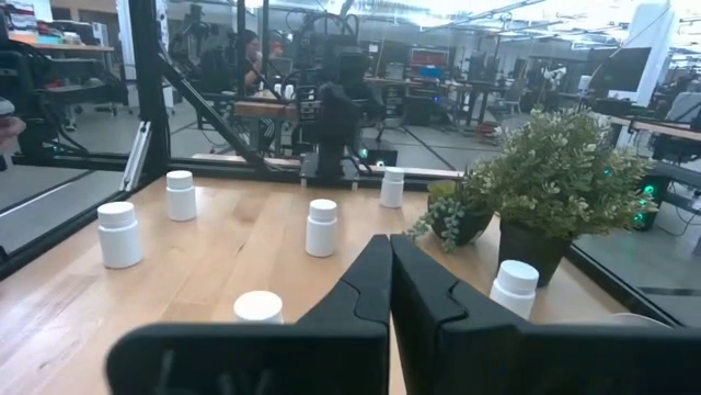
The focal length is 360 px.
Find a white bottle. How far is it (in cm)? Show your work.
Pixel: (117, 224)
Opposite edges: (115, 202), (123, 268)
Apparent size = √((123 − 115)² + (268 − 202)²) = 66 px
Physical size ≈ 7.8 cm
Distance from the camera = focal length × physical size ÷ apparent size = 360 × 7.8 ÷ 66 = 42.5 cm
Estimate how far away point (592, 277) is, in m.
0.48
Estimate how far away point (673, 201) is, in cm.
283.0
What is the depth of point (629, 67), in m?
3.36
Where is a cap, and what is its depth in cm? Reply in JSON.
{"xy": [517, 275], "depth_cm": 34.5}
